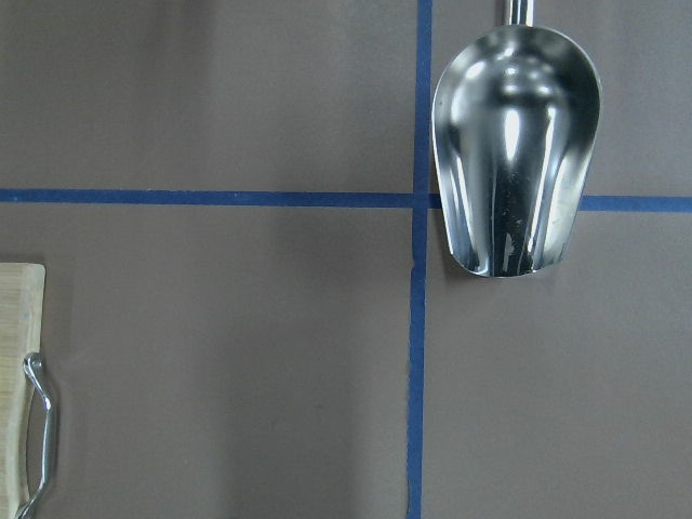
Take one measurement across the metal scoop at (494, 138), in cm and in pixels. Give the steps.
Physical size ≈ 9.7 cm
Edge pixels: (431, 138), (595, 138)
Size in pixels = 595 - 431 = 164 px
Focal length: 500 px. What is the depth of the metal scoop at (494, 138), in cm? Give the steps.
Depth = focal length * physical size / size in pixels = 500 * 9.7 / 164 = 29.6 cm
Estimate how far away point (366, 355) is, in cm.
33.0
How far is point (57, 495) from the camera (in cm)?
34.0
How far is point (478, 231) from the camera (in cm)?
31.3
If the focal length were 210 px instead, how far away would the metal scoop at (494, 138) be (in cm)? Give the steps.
Depth = focal length * physical size / size in pixels = 210 * 9.7 / 164 = 12.4 cm
